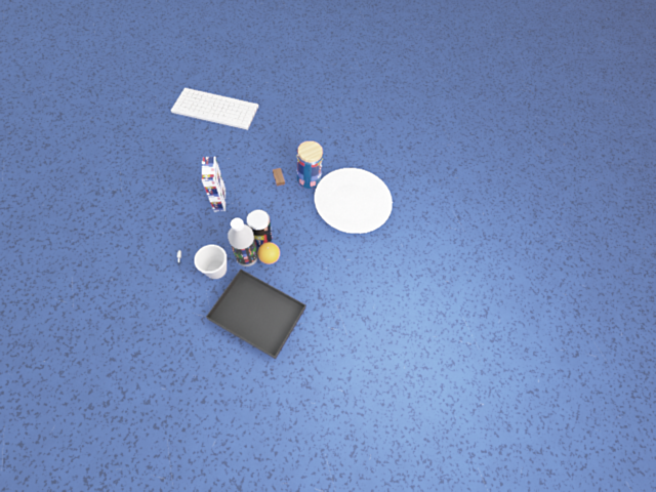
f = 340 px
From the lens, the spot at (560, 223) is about 1235 mm away.
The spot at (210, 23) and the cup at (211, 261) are 1218 mm apart.
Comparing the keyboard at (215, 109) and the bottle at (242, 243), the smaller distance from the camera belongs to the bottle.
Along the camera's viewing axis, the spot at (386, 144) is 1341 mm out.
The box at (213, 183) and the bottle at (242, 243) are 219 mm apart.
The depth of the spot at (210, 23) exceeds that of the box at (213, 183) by 577 mm.
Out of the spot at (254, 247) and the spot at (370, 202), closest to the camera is the spot at (254, 247).
